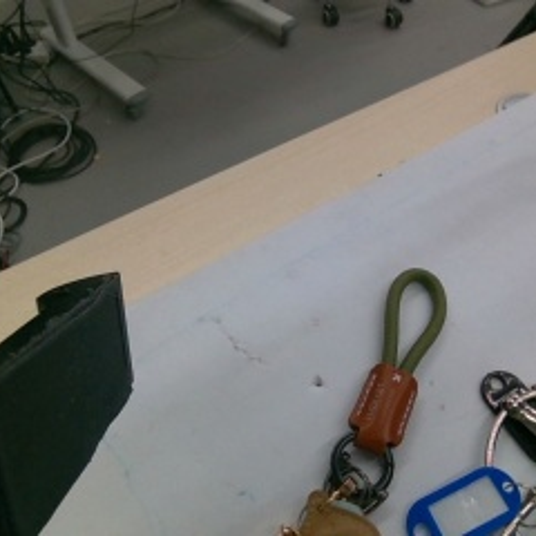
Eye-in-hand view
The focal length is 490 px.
Is the breadth of the red tag at (387, 396) smaller than 38 mm?
Answer:
Yes.
What's the physical length of the red tag at (387, 396)? Use millimetres.
Answer:
End to end, the red tag at (387, 396) spans about 37 mm.
What's the range from the camera to the blue tag at (472, 505)? Use millimetres.
Answer:
The camera sees the blue tag at (472, 505) at a depth of 196 mm.
